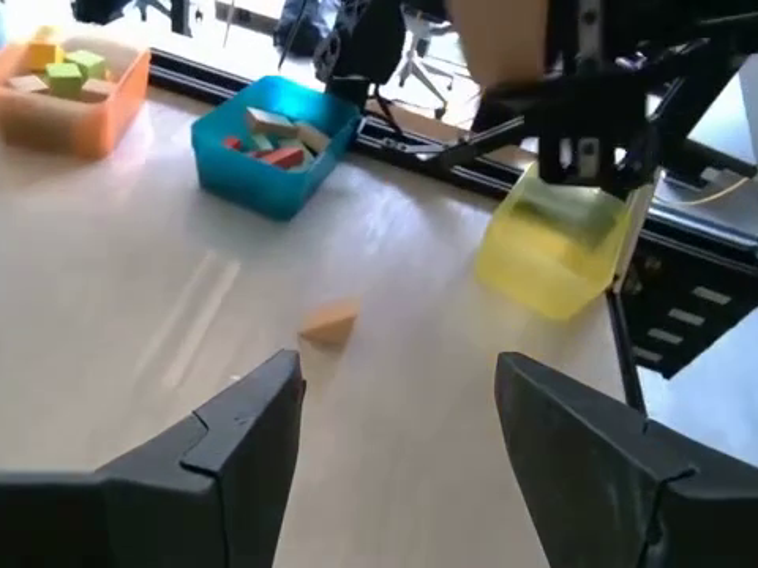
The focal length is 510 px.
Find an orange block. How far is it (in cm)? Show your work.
Pixel: (329, 322)
Endpoints: (312, 314), (352, 327)
Size in the image = sqrt((352 - 312)^2 + (327 - 314)^2) = 42 px
Physical size: about 3.7 cm
Depth = focal length * physical size / size in the image = 510 * 3.7 / 42 = 44.9 cm
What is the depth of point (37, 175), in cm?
50.4
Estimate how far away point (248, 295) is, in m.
0.455
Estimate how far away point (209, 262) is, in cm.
47.3
